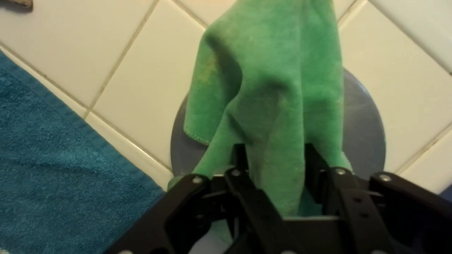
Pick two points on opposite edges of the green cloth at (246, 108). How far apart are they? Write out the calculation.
Real span ≈ 10.3 cm
Edge pixels: (185, 114), (344, 100)
Span in pixels = √((344 − 185)² + (114 − 100)²) = 160 px
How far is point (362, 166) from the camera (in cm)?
19.8
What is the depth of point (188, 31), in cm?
19.5
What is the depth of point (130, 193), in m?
0.229
